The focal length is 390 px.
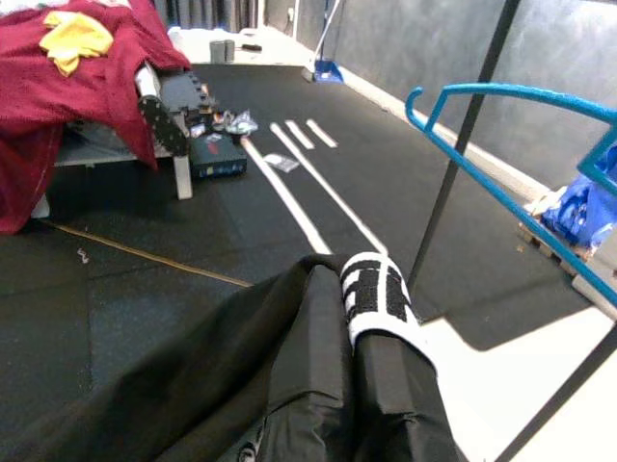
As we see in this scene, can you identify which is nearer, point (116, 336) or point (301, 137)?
point (116, 336)

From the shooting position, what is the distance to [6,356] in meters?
0.852

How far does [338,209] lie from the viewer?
1476mm

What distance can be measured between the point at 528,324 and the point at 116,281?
1202 mm

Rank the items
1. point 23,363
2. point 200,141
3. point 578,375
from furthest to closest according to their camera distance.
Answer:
point 200,141, point 23,363, point 578,375

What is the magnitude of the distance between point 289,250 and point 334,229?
0.203 metres

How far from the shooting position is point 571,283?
1.371m

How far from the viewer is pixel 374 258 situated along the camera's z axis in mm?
99

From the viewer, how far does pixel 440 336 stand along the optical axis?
3.568ft

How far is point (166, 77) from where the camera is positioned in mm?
1177

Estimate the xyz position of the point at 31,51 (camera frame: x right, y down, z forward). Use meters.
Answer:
(-0.747, -0.473, 1.029)

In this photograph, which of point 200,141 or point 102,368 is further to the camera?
point 200,141

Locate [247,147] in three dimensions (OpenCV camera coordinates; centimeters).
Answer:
(-29.8, -37.2, 175.8)

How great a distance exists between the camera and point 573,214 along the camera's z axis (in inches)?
56.84

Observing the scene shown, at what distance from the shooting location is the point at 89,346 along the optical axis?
897 millimetres

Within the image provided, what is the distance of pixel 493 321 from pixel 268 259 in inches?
27.54

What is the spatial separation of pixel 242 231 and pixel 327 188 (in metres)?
0.445

